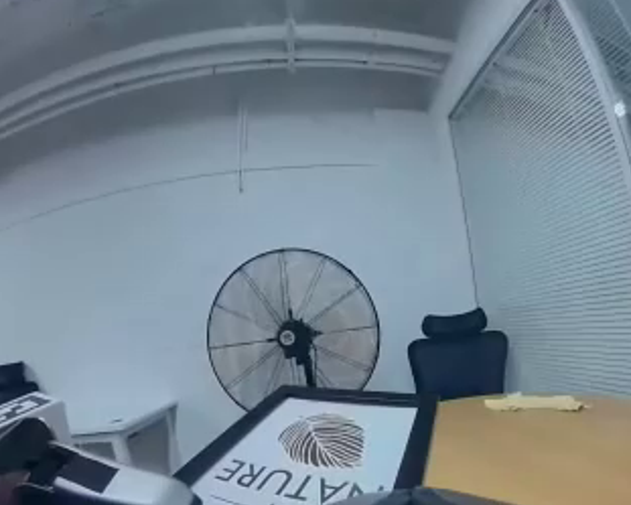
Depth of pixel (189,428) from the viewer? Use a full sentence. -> Looking through the camera, pixel (189,428) is about 172 centimeters away.
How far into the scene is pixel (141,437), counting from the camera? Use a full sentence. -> Pixel (141,437) is at a depth of 168 centimeters.
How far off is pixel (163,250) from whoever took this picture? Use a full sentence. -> Pixel (163,250) is at a depth of 201 centimeters.
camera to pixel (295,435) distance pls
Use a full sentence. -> In camera coordinates, pixel (295,435) has a depth of 21 centimeters.
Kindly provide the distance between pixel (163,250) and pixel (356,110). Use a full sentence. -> Measured point to point, pixel (163,250) and pixel (356,110) are 157 centimeters apart.
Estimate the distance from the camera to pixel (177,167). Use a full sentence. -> The camera sees pixel (177,167) at a depth of 217 centimeters.
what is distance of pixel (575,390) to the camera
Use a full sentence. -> As far as I can tell, pixel (575,390) is 78 centimeters from the camera.
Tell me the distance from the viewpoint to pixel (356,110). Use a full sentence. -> Pixel (356,110) sits 222 centimeters from the camera.
